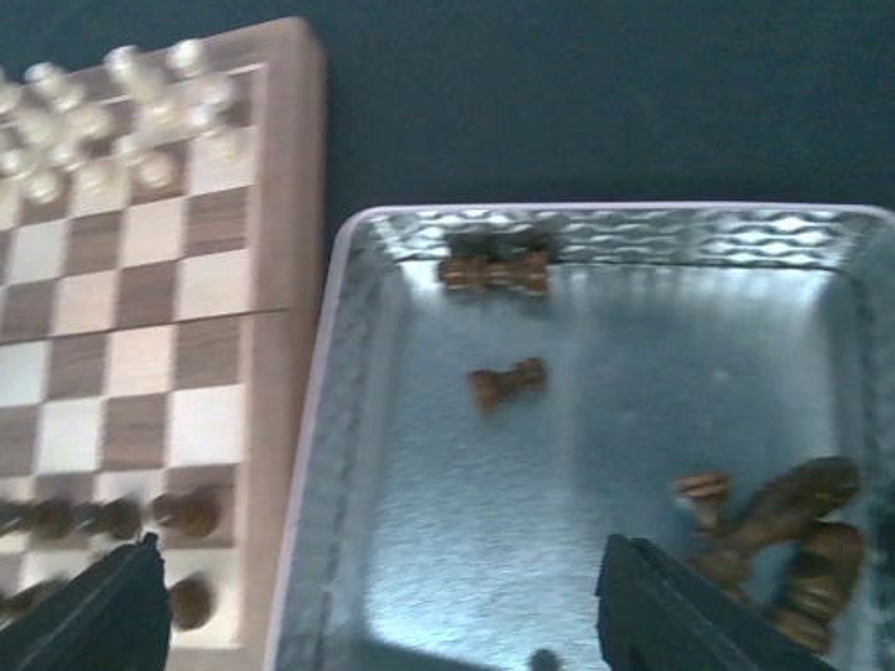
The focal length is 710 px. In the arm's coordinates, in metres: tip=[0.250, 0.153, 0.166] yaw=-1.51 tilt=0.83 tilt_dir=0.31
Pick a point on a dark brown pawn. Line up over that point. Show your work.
Dark brown pawn: pixel (192, 601)
Going straight down, the gripper lands at: (503, 583)
Error right in the picture: about -0.102 m
Error up in the picture: about -0.006 m
Picture right, in the arm's axes = (cos(yaw), sin(yaw)) = (cos(-1.51), sin(-1.51)) = (0.061, -0.998)
Picture up, in the arm's axes = (-sin(yaw), cos(yaw)) = (0.998, 0.061)
Move = error right * picture right + error up * picture up = -0.102 * (0.061, -0.998) + (-0.006) * (0.998, 0.061) = (-0.012, 0.101) m
Goal = tip + move = (0.250, 0.153) + (-0.012, 0.101) = (0.238, 0.254) m
Length of the move = sqrt((-0.012)^2 + 0.101^2) = 0.102 m
Already lined up (within 0.02 m)? 0.102 >= 0.02, so no
